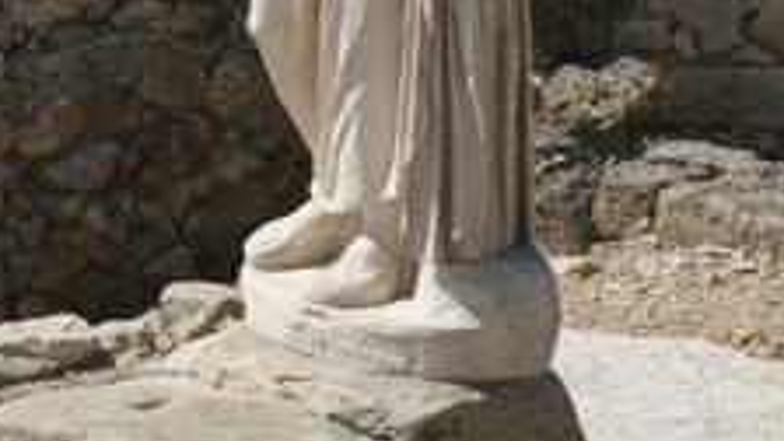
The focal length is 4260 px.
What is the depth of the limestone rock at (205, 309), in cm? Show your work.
Endpoints: (158, 313), (242, 313)
Real size ≈ 25.2 cm
Apparent size = 242 - 158 = 84 px
Depth = focal length × real size / apparent size = 4260 × 25.2 / 84 = 1278.0 cm
